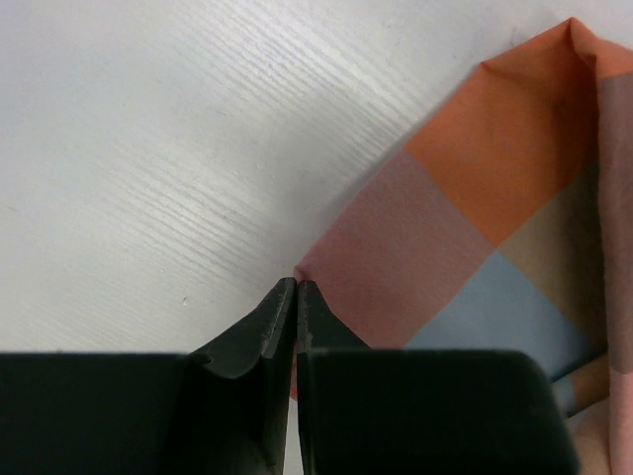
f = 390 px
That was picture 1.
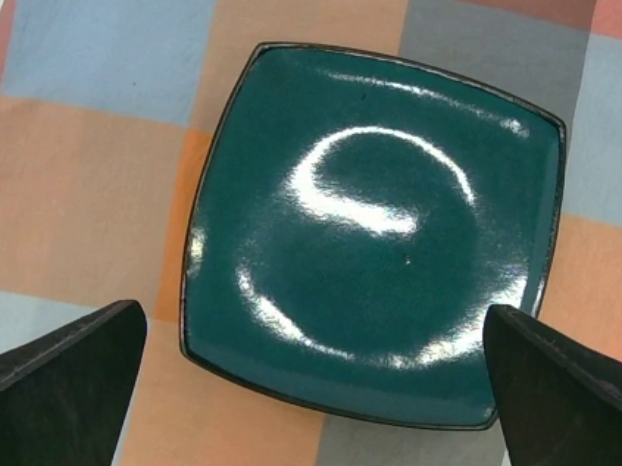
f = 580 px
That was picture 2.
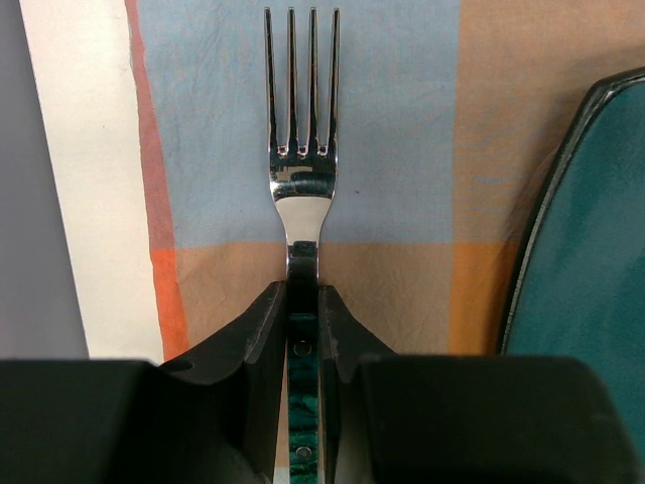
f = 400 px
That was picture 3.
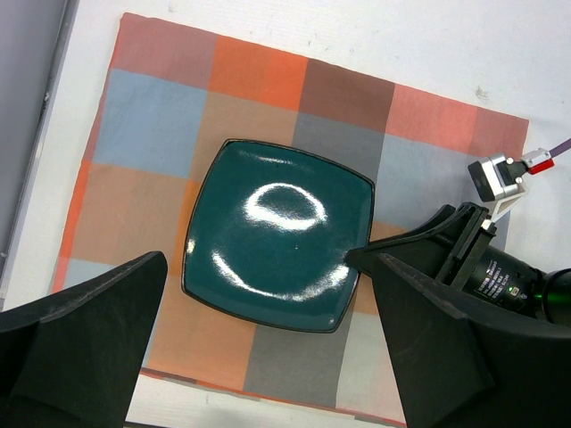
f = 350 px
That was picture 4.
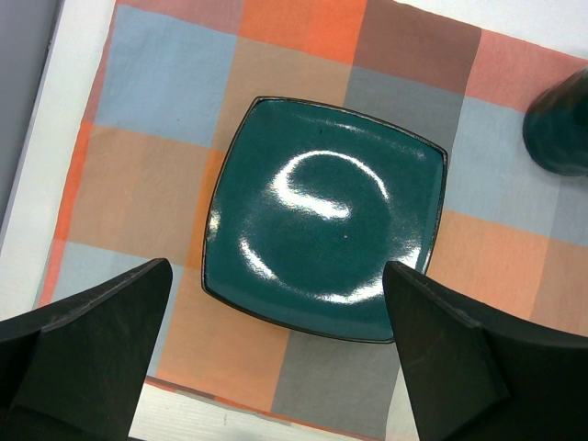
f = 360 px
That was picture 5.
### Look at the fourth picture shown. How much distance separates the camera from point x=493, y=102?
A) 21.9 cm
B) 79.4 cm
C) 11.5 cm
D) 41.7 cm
D

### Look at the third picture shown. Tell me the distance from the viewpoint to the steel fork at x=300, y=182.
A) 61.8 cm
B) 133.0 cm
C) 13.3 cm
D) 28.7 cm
C

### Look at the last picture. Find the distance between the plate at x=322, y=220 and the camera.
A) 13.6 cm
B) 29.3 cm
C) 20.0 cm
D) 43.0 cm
B

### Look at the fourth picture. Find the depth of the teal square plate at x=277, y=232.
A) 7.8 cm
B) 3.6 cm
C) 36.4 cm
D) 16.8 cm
C

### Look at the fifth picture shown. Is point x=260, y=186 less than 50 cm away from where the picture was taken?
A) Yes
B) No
A

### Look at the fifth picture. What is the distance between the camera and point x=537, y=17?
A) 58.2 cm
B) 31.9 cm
B

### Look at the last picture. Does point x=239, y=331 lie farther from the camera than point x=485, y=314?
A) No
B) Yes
B

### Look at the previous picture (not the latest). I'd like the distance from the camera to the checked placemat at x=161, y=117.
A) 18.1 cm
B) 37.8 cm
B

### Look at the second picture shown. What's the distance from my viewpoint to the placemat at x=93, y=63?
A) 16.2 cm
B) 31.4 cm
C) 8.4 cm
B

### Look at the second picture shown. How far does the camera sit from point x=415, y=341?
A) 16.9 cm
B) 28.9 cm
B

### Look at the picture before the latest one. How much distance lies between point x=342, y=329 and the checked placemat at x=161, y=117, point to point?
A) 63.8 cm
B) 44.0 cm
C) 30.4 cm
C

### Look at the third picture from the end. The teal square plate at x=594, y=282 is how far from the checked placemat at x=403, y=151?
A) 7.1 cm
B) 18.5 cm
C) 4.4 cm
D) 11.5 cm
A

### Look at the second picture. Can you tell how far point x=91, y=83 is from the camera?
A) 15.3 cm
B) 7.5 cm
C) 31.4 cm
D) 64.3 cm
C

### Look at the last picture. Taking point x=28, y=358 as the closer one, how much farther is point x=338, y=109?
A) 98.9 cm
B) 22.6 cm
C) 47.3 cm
B

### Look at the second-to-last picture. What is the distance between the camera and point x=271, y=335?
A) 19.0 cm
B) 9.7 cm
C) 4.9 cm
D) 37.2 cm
D

